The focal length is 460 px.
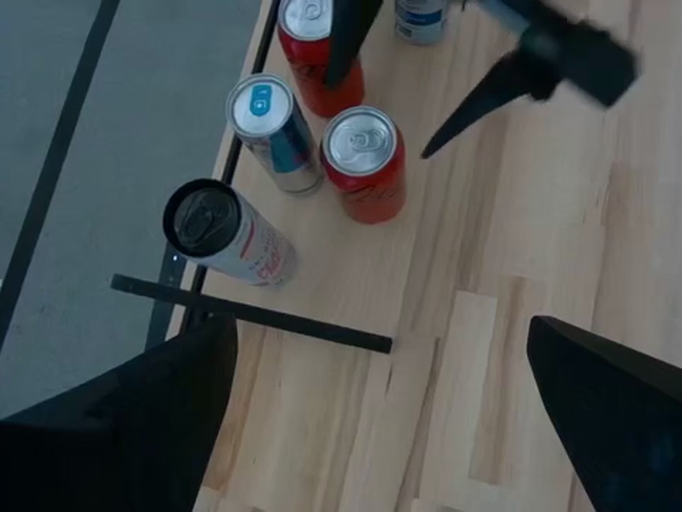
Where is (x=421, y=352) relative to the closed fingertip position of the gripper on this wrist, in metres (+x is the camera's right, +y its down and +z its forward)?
(0.068, 0.076, 0.351)

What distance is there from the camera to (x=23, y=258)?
4.893 ft

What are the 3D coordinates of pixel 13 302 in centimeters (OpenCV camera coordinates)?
(-103.1, 14.6, 146.3)

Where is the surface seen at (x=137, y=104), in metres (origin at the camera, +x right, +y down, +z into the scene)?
(-0.681, -0.506, 1.555)

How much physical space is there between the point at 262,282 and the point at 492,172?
0.27m

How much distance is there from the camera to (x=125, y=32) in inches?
64.00

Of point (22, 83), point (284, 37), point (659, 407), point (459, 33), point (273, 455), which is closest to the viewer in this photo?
point (659, 407)

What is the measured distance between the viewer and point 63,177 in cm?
153.5

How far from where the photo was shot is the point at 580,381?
87 mm

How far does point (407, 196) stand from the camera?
449 mm

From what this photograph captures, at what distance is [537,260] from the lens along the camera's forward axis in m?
0.46

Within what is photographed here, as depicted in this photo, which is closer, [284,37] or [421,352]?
[284,37]

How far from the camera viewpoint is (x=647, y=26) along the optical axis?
0.50 meters

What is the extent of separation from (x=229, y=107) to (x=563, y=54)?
9.22 inches

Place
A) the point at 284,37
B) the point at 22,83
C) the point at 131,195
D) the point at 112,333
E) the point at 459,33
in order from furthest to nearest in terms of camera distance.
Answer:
the point at 22,83
the point at 131,195
the point at 112,333
the point at 459,33
the point at 284,37

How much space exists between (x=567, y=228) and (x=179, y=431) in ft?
1.54

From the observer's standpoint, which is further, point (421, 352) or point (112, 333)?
point (112, 333)

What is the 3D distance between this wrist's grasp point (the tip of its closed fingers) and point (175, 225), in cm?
23.7

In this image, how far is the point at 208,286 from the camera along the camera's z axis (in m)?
0.46

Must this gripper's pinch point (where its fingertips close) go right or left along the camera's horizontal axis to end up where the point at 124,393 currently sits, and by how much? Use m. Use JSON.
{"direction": "left", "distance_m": 0.044}

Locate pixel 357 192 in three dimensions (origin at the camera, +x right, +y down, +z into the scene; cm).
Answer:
(1.3, -4.8, 34.9)

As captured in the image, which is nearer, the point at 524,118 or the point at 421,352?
the point at 421,352

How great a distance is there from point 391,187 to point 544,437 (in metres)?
0.28

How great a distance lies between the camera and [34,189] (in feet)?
5.05

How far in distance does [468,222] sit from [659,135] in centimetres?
22.1

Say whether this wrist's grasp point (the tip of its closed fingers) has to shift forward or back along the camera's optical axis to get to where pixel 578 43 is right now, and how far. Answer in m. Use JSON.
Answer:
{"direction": "forward", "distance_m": 0.078}

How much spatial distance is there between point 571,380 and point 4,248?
71.54 inches
